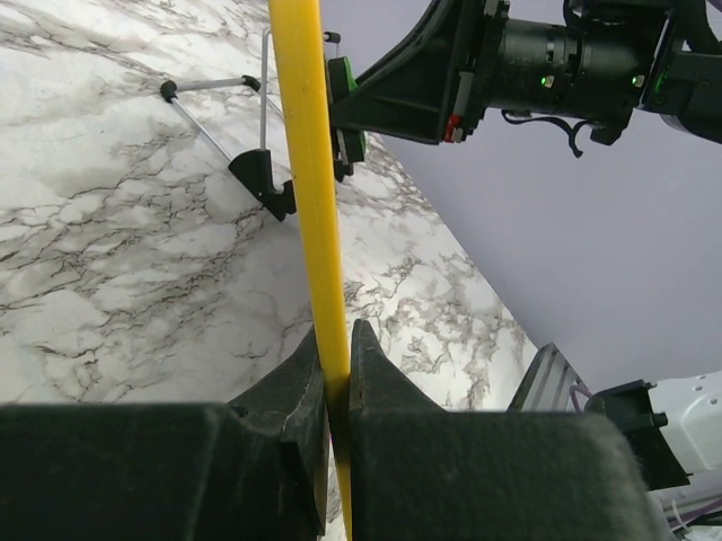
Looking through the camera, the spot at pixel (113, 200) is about 30.8 cm away.
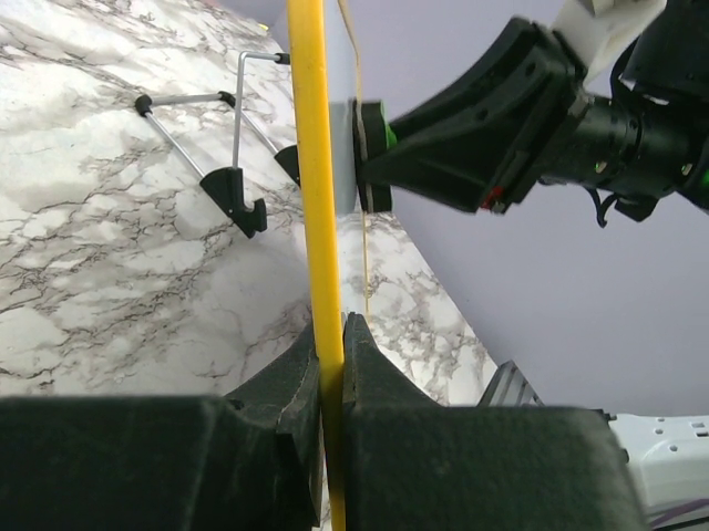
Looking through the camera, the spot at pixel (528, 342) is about 70.4 cm away.
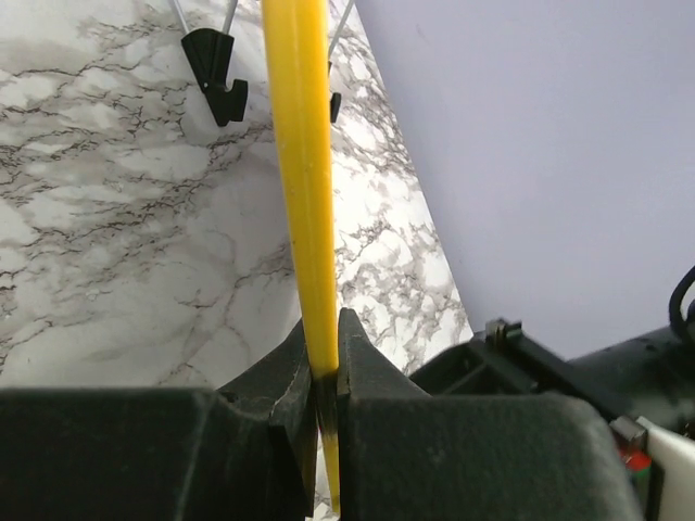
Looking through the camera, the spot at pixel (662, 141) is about 52.8 cm away.
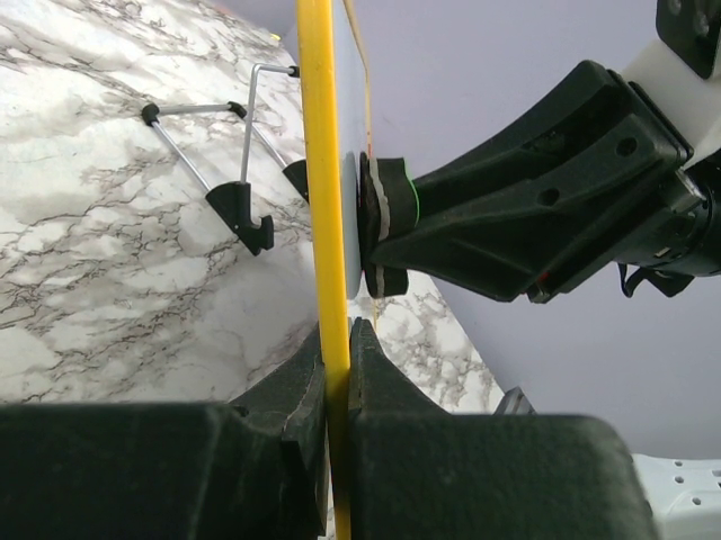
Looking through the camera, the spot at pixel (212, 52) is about 56.2 cm away.
